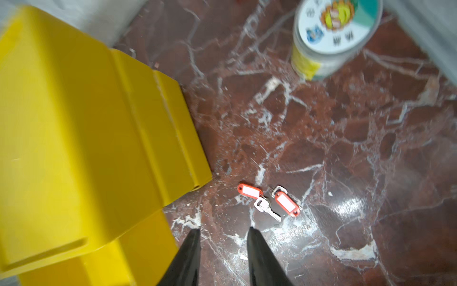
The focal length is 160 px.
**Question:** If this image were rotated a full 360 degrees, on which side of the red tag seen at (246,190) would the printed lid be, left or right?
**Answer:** right

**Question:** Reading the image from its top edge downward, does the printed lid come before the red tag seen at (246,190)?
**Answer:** yes

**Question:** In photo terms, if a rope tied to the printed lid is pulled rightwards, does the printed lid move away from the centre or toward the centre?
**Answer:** away from the centre

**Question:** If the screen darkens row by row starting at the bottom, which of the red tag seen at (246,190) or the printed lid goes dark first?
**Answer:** the red tag

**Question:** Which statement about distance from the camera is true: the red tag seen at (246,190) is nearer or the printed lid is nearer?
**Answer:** the printed lid is nearer

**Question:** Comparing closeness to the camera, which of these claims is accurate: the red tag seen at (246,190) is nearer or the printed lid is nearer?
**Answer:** the printed lid is nearer

